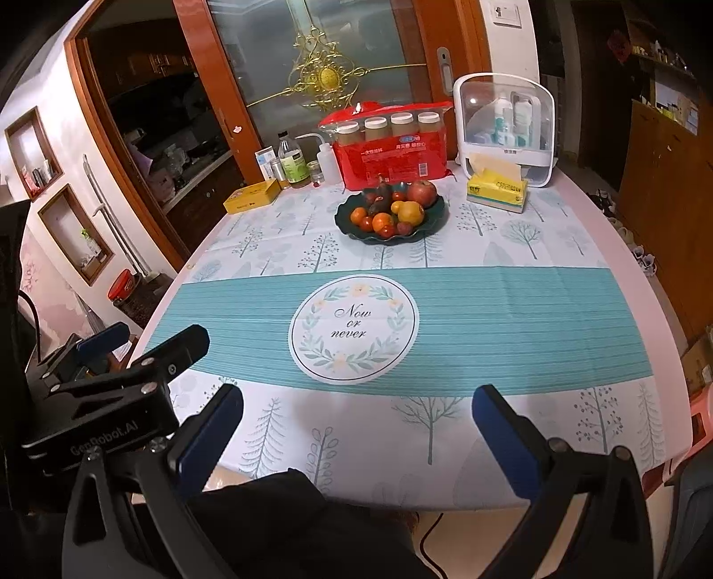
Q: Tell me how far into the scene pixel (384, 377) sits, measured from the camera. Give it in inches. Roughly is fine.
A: 14 in
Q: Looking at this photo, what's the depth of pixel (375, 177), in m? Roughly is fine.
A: 0.66 m
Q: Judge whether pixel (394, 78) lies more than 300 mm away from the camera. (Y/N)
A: Y
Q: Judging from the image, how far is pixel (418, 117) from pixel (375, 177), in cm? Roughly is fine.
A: 20 cm
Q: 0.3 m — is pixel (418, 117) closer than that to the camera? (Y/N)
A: N
